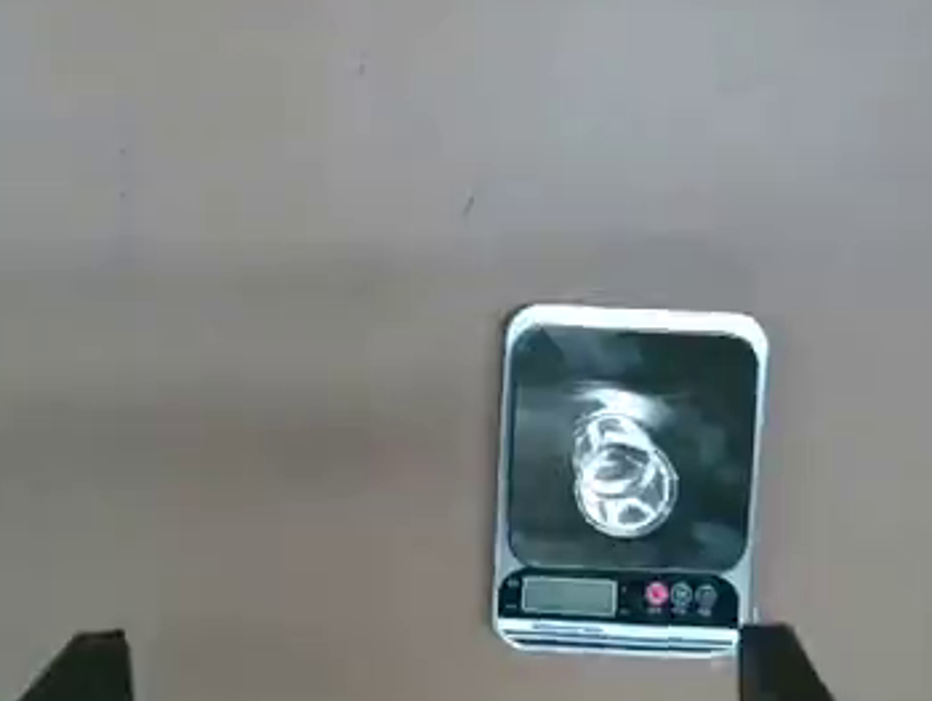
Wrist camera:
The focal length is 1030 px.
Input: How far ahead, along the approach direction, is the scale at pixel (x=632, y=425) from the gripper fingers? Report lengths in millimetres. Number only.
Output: 414
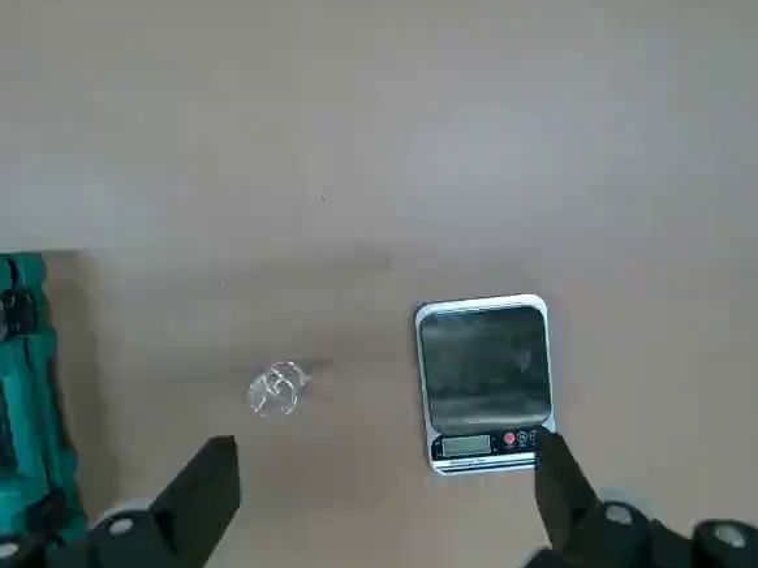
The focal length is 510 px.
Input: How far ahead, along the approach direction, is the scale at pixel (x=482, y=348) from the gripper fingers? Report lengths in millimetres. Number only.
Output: 396
